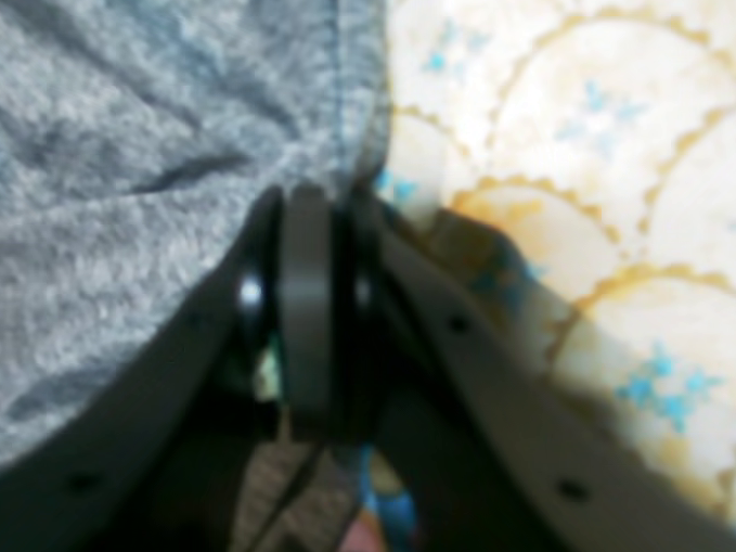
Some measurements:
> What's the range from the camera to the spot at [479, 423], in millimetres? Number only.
66
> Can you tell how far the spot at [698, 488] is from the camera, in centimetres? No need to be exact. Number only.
10
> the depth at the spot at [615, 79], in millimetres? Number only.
104
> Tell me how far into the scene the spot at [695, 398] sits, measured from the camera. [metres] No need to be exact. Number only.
0.10
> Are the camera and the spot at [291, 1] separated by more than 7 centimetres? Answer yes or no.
yes
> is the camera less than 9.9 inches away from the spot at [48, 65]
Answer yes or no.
yes
